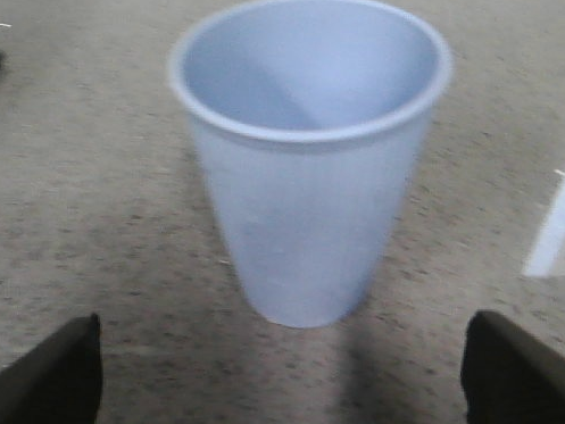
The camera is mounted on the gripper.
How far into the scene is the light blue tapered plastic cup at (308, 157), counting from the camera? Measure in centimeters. Approximately 14.3 centimeters.
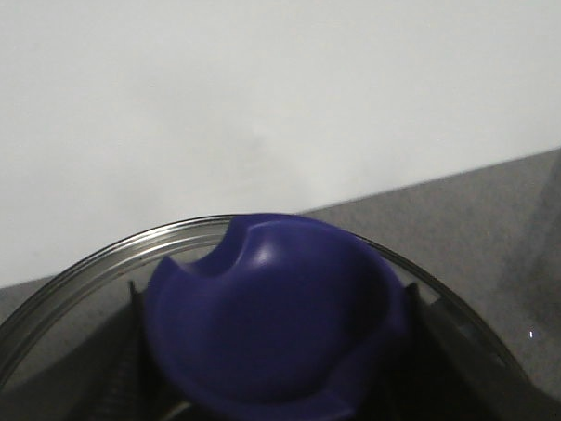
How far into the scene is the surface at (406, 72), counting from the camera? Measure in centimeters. Approximately 44.9 centimeters.
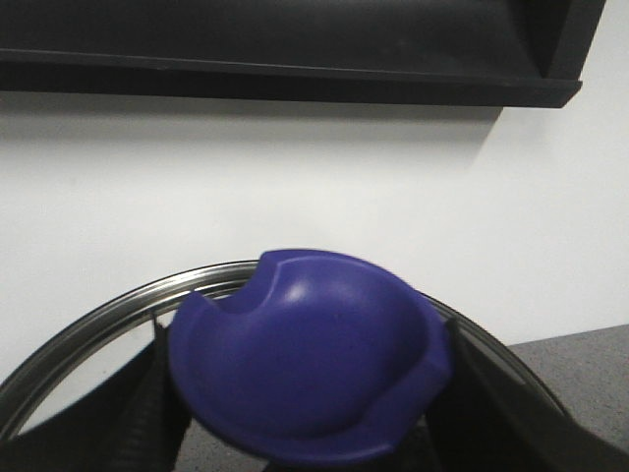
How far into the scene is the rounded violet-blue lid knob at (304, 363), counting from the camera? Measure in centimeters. Approximately 10.9 centimeters.
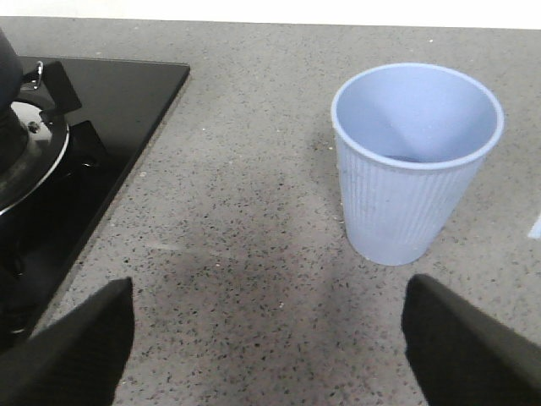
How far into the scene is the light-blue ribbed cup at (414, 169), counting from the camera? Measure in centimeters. Approximately 18.5 centimeters.
